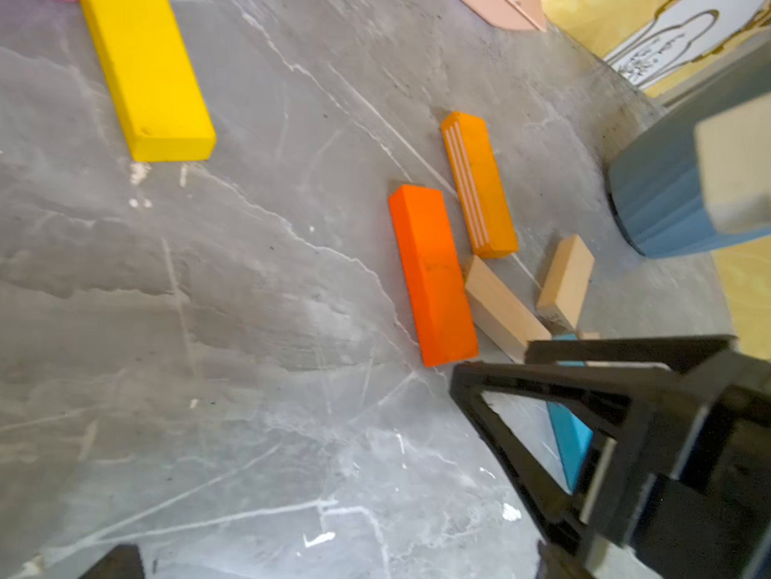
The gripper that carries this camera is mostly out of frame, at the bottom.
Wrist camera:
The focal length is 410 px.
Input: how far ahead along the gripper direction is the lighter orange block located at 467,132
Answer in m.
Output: 0.221 meters
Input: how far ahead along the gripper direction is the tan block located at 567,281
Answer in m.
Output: 0.203 meters
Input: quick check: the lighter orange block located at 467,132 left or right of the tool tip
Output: Right
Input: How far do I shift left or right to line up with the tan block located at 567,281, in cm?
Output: Right by 16.2 centimeters
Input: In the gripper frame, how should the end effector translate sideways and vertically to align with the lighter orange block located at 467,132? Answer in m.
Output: Right by 0.086 meters; up by 0.082 meters
